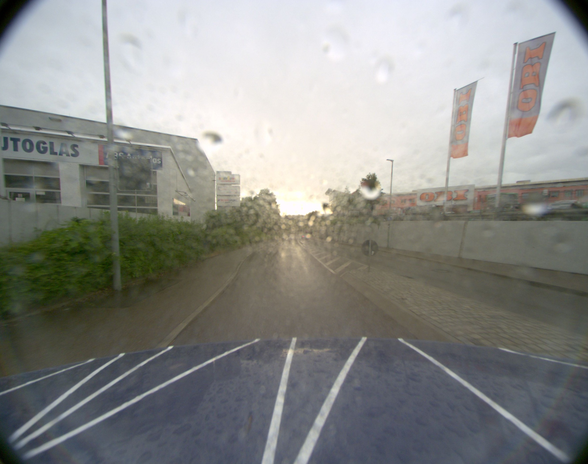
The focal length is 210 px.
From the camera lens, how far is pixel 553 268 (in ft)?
26.0

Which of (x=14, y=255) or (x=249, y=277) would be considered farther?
(x=249, y=277)

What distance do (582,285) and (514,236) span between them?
275cm

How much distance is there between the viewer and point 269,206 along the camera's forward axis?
53559 millimetres

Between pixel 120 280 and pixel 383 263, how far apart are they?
36.8 feet

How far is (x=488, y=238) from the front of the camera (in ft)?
34.4

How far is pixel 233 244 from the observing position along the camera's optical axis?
53.3 feet

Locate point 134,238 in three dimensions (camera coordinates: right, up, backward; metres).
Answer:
(-4.65, -0.13, -5.98)

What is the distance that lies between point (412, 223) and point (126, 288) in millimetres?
17802

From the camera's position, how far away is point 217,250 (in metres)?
15.0

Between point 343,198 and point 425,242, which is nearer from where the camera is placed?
point 425,242

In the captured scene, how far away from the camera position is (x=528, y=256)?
8737 mm

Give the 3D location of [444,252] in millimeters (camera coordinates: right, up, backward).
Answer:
(9428, -1176, -13026)

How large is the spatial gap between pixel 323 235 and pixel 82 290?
169ft

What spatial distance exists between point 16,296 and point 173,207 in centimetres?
976

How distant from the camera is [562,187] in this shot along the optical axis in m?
35.5

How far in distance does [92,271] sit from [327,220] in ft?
165

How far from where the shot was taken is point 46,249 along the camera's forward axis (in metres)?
3.98

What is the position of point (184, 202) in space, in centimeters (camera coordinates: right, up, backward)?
(-901, 262, -1686)

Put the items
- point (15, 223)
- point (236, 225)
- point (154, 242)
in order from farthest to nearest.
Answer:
point (236, 225) → point (154, 242) → point (15, 223)

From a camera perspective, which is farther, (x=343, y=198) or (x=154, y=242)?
(x=343, y=198)

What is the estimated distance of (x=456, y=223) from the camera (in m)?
12.5

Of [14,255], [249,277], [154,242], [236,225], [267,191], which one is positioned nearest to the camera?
[14,255]
